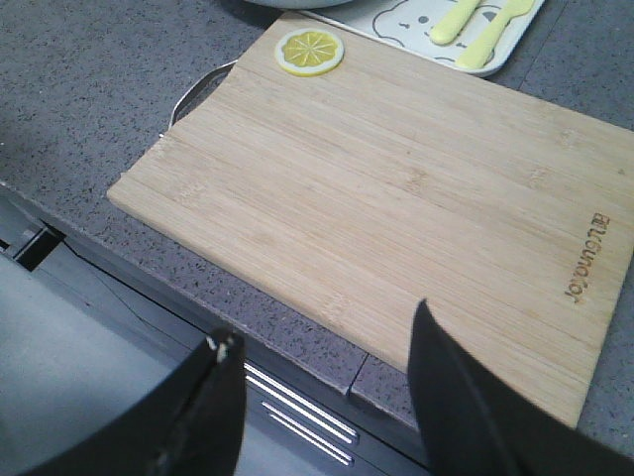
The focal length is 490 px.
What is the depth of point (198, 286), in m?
0.327
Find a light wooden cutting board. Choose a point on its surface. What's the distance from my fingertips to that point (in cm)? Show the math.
Where the fingertips would meet: at (326, 360), depth ≈ 11.7 cm
Light wooden cutting board: at (396, 198), depth ≈ 33.8 cm
Forward = object depth - fingertip depth = 33.8 - 11.7 = 22.1 cm
Right of the fingertips ≈ 5.4 cm
Down from the fingertips ≈ -5.1 cm
Total distance = √(forward² + right² + down²) = √(22.1² + 5.4² + (-5.1)²) = 23.3 cm
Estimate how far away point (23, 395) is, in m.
1.142
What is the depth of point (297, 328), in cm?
31.0
